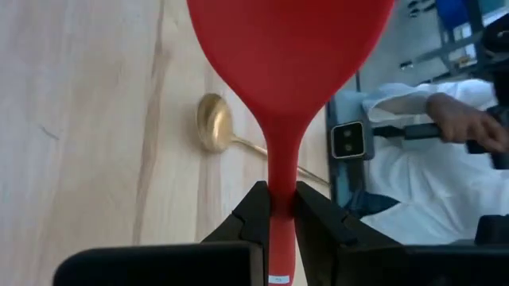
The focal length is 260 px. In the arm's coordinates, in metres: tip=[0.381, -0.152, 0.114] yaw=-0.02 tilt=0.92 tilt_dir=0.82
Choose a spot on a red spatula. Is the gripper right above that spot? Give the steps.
Red spatula: at (282, 208)
Spot straight below the gripper: (170, 203)
Gap right in the image ≈ -0.010 m (measured in the arm's xy plane; from this camera angle, the point appears right of the landing spot)
Gap up in the image ≈ -0.008 m
Image right, in the arm's axes = (cos(yaw), sin(yaw)) = (cos(-0.02), sin(-0.02)) = (1.000, -0.020)
Image up, in the arm's axes = (-sin(yaw), cos(yaw)) = (0.020, 1.000)
Move = gap right × image right + gap up × image up = -0.010 × (1.000, -0.020) + (-0.008) × (0.020, 1.000) = (-0.010, -0.008) m
Goal = tip + move = (0.381, -0.152) + (-0.010, -0.008) = (0.371, -0.160) m
Length of the move = √((-0.010)² + (-0.008)²) = 0.013 m
Lined up (within 0.02 m)? 0.013 < 0.02, so yes
